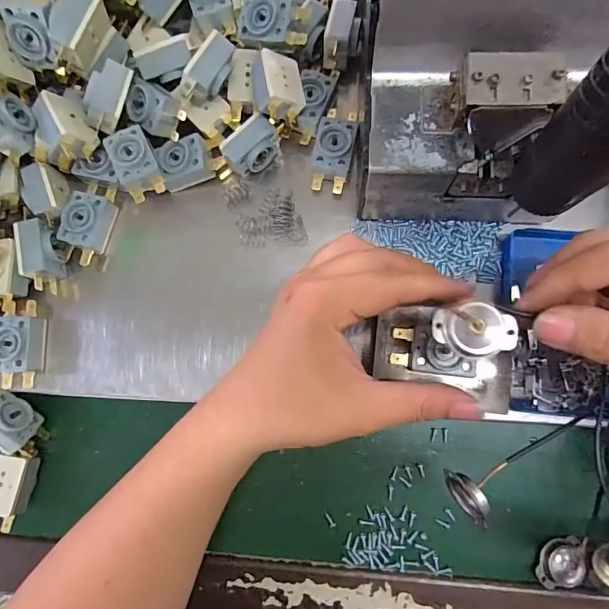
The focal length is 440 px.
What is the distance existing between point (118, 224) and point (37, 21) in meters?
0.127

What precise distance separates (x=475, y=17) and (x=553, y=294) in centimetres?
12.9

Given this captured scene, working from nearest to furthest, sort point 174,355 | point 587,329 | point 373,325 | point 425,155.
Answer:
point 587,329 < point 425,155 < point 373,325 < point 174,355

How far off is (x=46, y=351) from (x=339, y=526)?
23.2cm

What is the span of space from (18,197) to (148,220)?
0.284ft

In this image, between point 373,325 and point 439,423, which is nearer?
point 373,325

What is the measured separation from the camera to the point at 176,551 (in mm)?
252

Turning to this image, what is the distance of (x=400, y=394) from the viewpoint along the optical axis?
21.5 centimetres

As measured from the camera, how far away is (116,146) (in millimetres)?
280

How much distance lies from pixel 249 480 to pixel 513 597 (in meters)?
0.184

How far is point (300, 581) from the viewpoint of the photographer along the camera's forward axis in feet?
0.945

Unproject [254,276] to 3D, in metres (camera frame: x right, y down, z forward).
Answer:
(-0.034, -0.019, 0.296)

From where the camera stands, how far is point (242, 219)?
0.302 meters

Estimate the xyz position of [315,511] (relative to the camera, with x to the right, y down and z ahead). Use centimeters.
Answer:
(0.7, 14.0, 29.5)

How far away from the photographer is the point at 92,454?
1.028 ft

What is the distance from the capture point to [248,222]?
29.9cm

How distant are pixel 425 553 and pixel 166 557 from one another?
163 mm

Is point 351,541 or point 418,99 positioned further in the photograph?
point 351,541

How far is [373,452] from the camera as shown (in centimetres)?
29.8

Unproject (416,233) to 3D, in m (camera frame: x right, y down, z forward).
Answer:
(0.075, -0.047, 0.292)

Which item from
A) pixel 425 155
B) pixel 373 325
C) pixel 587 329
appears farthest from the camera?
pixel 373 325

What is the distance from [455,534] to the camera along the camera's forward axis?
285mm

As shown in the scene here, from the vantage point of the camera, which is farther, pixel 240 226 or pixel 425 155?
pixel 240 226
